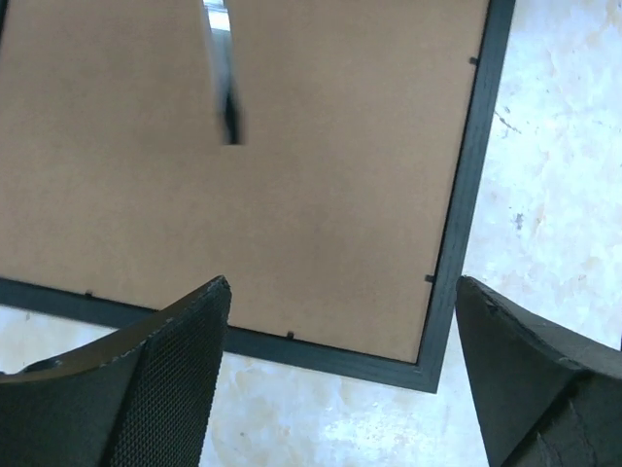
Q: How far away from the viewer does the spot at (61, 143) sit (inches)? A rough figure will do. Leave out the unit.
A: 11
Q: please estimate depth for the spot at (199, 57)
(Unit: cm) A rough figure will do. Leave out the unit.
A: 28
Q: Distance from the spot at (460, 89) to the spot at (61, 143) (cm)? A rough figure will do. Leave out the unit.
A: 27
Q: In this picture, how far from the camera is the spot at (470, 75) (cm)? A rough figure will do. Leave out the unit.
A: 27
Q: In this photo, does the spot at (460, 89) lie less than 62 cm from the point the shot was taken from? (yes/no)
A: yes
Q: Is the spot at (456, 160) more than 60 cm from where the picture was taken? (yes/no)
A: no
